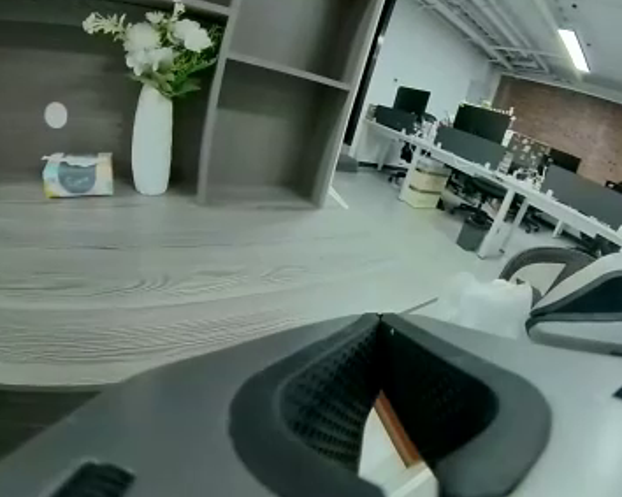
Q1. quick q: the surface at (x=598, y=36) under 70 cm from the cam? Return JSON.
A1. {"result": false}

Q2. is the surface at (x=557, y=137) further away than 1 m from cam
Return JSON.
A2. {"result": true}

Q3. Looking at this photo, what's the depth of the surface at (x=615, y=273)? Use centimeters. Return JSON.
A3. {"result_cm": 11.7}

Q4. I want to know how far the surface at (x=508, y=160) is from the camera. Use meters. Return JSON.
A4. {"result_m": 1.742}

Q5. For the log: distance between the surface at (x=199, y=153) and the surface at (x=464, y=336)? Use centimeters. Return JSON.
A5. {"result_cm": 57.7}

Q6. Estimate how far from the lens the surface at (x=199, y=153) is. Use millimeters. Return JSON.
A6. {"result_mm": 528}

